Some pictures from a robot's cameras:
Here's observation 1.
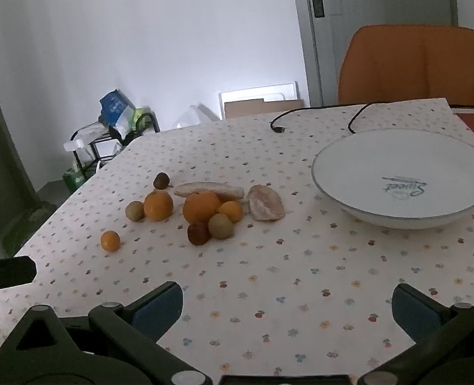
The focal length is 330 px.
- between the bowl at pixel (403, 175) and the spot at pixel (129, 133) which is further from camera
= spot at pixel (129, 133)
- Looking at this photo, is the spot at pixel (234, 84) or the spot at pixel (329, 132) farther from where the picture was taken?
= spot at pixel (234, 84)
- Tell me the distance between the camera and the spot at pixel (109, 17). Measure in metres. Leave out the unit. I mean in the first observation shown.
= 1.783
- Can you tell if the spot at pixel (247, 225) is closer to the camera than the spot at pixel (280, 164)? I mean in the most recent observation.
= yes
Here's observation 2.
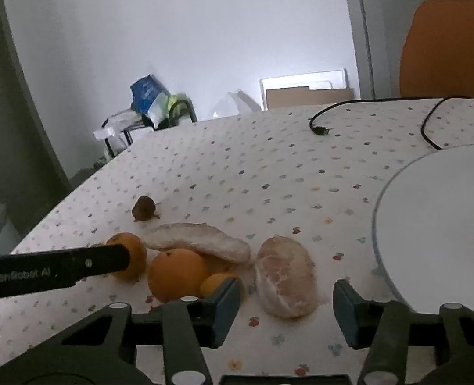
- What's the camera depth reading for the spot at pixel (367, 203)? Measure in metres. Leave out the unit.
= 0.247
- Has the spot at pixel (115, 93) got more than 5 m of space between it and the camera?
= no
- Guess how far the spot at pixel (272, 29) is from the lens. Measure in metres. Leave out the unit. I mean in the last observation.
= 1.519
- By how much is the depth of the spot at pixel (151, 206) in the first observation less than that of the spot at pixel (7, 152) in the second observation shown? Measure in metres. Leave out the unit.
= 1.666
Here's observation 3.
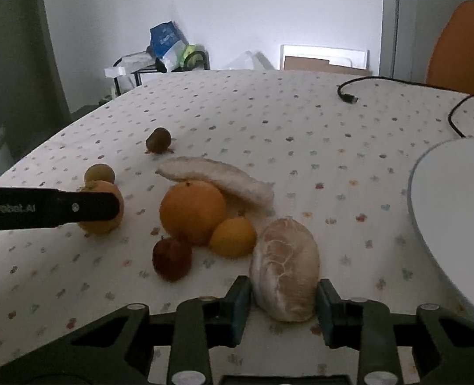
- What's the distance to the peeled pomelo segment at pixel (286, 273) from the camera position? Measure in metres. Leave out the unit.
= 0.127
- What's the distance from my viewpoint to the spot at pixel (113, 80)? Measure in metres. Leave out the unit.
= 1.965
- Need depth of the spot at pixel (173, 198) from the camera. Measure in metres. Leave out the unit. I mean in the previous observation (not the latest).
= 0.351
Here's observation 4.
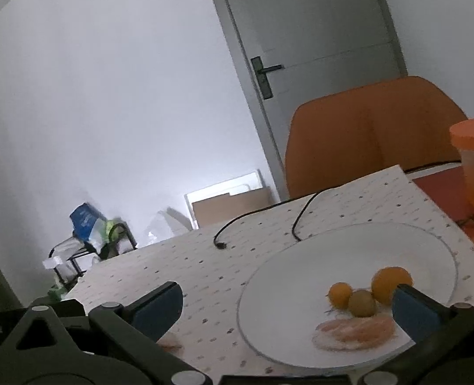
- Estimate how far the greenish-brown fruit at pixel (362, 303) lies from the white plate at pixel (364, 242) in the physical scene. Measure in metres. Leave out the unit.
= 0.098
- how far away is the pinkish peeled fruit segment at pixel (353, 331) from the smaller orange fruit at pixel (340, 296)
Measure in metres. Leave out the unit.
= 0.054
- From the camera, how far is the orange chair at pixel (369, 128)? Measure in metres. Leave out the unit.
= 0.737
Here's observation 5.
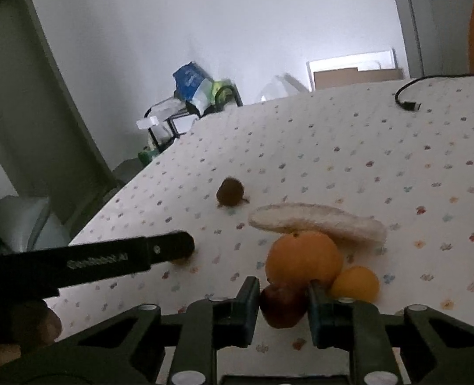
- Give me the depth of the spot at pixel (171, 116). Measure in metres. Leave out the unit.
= 2.017
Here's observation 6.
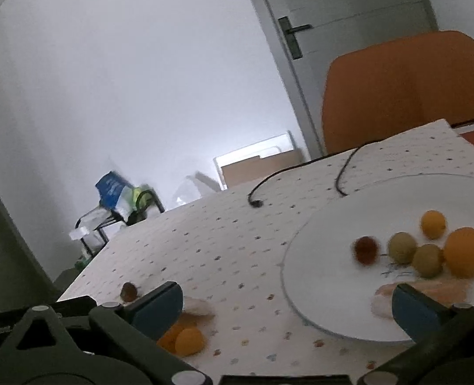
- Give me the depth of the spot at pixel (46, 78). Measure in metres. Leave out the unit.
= 1.909
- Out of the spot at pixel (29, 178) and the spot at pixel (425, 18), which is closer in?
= spot at pixel (425, 18)
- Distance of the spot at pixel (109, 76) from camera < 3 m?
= yes
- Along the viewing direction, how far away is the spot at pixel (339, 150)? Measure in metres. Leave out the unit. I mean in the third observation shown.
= 0.274
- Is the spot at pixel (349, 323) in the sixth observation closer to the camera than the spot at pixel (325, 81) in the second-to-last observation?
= yes
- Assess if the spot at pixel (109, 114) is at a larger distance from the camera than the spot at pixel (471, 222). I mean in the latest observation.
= yes
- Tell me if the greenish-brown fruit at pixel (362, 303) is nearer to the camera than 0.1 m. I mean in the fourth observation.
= no
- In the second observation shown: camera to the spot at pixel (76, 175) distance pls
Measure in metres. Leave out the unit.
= 2.603
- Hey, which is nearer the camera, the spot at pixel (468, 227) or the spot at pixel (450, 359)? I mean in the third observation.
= spot at pixel (450, 359)
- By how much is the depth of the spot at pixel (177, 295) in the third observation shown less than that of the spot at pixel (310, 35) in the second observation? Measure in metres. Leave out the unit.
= 1.286
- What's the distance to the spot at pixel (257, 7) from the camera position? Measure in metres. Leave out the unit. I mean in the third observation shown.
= 1.545
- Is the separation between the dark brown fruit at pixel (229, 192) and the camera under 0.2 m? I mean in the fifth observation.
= no
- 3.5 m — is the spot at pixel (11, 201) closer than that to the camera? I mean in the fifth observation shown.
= yes
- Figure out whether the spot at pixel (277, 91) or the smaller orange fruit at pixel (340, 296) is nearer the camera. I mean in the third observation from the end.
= smaller orange fruit at pixel (340, 296)
